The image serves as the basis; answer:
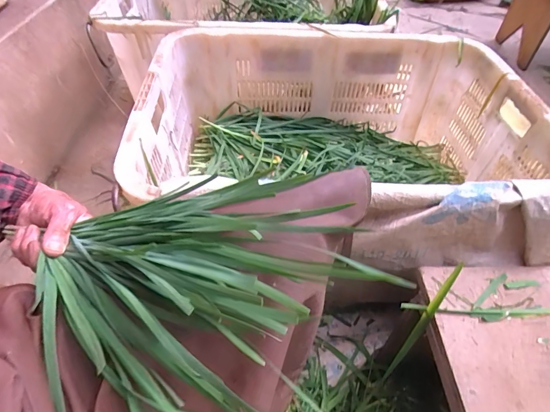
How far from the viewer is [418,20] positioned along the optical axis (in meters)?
1.763

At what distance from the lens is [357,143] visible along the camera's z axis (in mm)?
824

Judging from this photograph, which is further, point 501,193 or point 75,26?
point 75,26

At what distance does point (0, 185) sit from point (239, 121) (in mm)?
512

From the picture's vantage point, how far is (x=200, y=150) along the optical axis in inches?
31.63

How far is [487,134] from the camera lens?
2.319ft

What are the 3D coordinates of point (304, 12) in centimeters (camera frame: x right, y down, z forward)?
(8.2, -51.8, 93.9)

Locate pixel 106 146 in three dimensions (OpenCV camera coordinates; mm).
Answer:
(-484, -173, 1042)

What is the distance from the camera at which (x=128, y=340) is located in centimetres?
29.9

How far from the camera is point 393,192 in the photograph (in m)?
0.434

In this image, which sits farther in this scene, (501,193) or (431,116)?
(431,116)

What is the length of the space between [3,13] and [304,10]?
70.9cm

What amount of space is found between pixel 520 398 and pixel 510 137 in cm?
47.4

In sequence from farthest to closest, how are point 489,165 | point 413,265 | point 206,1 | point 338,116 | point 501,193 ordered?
1. point 206,1
2. point 338,116
3. point 489,165
4. point 413,265
5. point 501,193

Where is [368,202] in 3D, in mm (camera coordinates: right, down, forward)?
(103, -4, 381)

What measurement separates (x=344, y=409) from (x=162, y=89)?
61.4 centimetres

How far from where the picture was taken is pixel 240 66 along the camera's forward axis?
0.787m

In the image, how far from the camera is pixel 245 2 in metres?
1.027

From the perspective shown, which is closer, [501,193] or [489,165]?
[501,193]

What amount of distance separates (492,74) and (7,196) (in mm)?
833

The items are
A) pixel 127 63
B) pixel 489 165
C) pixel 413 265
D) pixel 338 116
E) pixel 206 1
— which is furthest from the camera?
pixel 206 1

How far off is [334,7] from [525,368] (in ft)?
3.402

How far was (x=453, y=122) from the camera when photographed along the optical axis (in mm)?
837
